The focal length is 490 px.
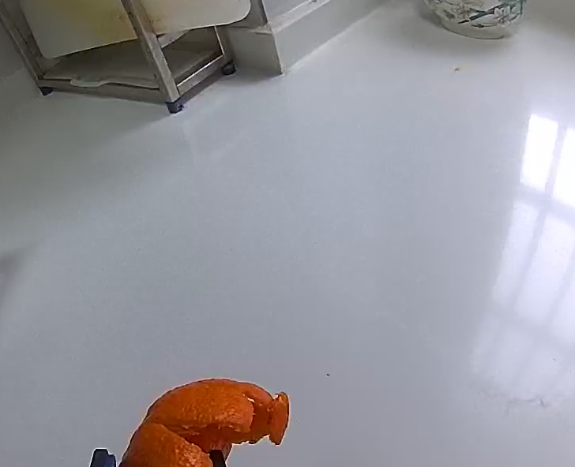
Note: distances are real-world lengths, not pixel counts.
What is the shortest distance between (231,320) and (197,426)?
0.401 ft

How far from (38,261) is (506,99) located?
361 millimetres

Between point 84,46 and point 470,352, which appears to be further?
point 84,46

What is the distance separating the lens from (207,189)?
11.82 inches

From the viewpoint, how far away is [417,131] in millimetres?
322

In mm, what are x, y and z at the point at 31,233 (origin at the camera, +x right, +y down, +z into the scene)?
(-171, -6, 300)

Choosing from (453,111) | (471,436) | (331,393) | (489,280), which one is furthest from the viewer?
(453,111)

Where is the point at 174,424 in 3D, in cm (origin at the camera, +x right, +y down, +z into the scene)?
(-2.5, 4.3, 10.3)

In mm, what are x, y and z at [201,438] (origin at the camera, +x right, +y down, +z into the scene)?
(-19, 47, 102)

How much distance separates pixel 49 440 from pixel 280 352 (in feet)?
0.374

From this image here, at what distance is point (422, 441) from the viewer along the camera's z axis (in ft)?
0.569

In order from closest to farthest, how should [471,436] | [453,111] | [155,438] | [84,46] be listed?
[155,438] < [471,436] < [453,111] < [84,46]

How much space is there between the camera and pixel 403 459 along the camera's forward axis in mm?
168

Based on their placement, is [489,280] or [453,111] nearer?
[489,280]

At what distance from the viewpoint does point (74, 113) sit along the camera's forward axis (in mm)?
426

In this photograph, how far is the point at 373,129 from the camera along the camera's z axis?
12.86 inches

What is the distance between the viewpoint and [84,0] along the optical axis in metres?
0.352

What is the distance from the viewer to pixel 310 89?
0.378m

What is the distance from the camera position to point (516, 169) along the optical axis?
0.286 meters

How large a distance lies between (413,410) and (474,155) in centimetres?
18.1

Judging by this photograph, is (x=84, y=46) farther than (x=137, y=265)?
Yes

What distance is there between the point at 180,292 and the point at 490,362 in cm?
15.4
